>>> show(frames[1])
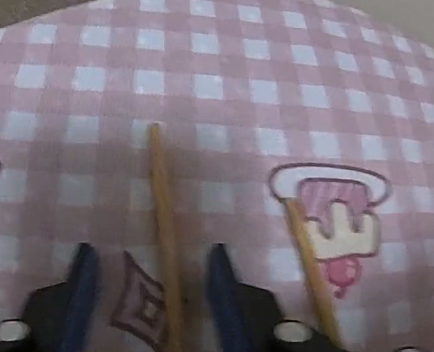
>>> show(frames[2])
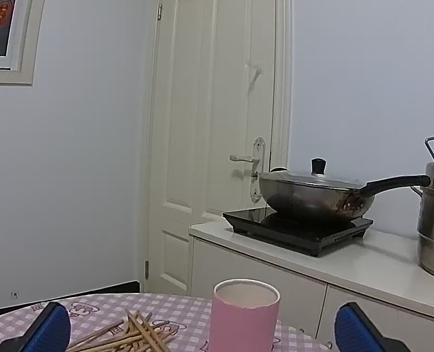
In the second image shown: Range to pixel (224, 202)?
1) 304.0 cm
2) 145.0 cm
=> 2
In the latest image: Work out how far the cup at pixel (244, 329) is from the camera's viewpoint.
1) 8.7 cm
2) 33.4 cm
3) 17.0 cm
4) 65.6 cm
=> 2
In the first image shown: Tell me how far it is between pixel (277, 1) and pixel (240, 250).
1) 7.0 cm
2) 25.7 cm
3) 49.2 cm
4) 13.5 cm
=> 4
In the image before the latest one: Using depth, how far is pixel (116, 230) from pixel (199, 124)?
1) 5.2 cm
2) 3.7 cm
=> 1
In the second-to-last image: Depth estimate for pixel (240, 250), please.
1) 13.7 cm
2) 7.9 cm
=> 1
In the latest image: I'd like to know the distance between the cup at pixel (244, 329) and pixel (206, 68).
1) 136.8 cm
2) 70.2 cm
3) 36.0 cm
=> 1
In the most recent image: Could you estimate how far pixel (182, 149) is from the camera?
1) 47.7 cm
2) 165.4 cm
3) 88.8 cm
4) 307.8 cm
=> 2
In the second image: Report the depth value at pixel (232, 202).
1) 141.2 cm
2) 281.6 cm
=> 1
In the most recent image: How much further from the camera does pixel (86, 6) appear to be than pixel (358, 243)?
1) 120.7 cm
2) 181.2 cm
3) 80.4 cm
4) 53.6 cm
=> 3
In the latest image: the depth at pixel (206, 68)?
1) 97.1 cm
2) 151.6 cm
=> 2
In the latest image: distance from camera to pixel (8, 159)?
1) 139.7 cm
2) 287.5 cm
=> 1
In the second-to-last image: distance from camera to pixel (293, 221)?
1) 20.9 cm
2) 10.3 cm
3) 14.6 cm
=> 3
